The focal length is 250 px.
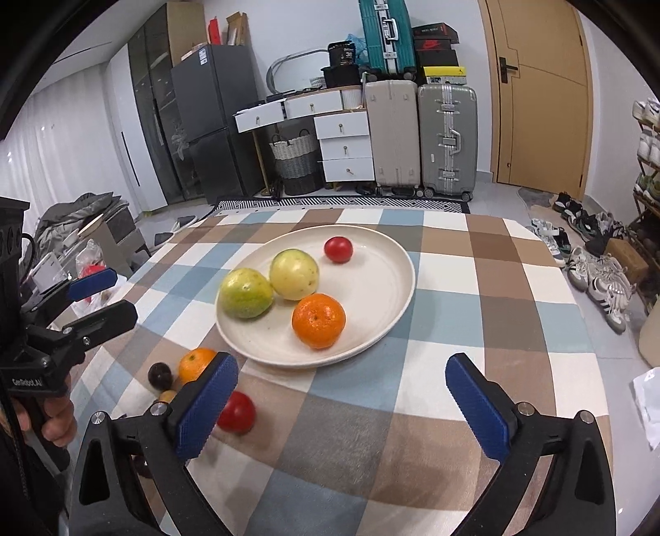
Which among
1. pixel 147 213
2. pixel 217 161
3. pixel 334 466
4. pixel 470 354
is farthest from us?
pixel 147 213

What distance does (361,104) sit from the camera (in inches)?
49.66

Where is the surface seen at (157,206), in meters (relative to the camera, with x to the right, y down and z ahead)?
(-2.298, -0.982, 2.412)

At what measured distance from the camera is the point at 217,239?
40.4 centimetres

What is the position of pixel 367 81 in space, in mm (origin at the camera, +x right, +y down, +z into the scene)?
(150, -1221, 1145)

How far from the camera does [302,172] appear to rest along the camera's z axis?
65.93 inches

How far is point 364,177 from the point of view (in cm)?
155.9

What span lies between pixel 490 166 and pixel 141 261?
2771mm

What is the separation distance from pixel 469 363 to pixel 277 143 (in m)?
1.81

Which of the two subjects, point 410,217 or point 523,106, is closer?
point 410,217

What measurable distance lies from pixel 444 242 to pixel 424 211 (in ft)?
0.29

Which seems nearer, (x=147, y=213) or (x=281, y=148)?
(x=281, y=148)

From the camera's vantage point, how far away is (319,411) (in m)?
0.16

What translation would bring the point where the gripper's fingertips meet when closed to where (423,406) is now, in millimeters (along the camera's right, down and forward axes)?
(55, 47, 25)

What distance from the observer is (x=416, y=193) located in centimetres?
147.7

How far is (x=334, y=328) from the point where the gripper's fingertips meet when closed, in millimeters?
60

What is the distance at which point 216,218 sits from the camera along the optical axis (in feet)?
1.60

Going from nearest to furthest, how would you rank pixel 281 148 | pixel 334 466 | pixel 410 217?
pixel 334 466
pixel 410 217
pixel 281 148

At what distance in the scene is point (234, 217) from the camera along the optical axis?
0.47m

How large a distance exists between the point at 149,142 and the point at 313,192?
80.14 inches

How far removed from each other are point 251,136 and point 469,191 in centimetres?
166.9

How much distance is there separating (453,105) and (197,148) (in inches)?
77.18

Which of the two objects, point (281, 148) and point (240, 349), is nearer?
point (240, 349)

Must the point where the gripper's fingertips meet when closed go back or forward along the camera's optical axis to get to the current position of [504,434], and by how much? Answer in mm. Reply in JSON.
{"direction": "back", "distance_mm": 74}

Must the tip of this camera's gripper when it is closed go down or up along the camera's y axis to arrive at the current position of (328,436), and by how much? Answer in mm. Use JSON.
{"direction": "down", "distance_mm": 65}

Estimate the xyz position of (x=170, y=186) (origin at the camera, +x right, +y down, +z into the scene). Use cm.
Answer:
(-188.2, -108.8, 214.7)

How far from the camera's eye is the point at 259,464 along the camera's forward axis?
13.4cm
